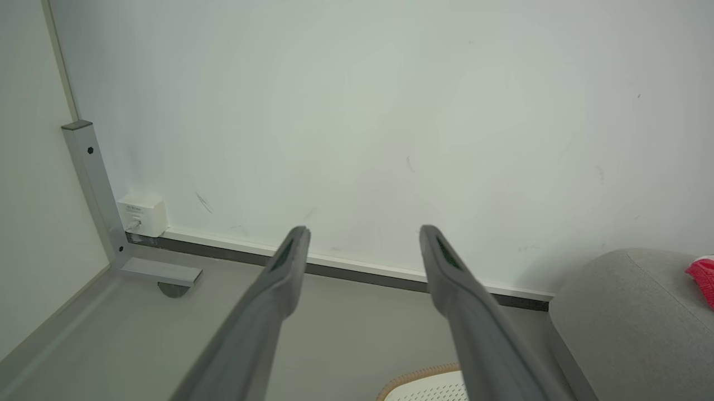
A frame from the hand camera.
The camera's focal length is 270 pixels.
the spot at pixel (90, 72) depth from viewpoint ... 52 centimetres
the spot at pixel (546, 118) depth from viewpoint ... 53 centimetres
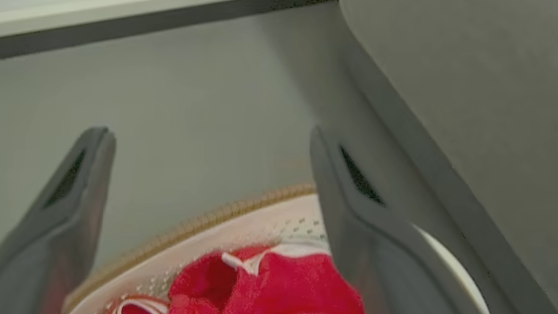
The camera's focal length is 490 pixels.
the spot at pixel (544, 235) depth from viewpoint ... 45 centimetres
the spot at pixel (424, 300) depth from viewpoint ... 7 centimetres
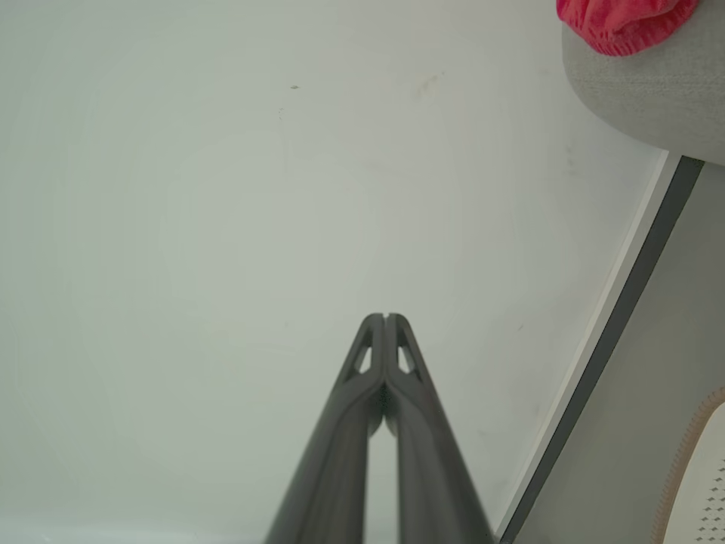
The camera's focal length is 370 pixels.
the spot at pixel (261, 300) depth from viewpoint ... 61 centimetres
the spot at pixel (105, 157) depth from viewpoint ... 53 centimetres
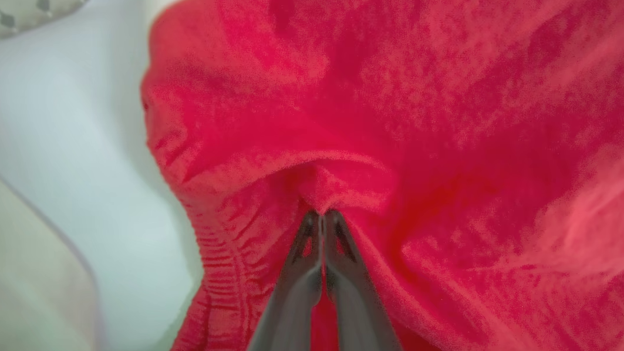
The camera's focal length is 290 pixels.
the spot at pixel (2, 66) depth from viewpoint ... 10 centimetres
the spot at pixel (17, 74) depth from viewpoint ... 10 centimetres
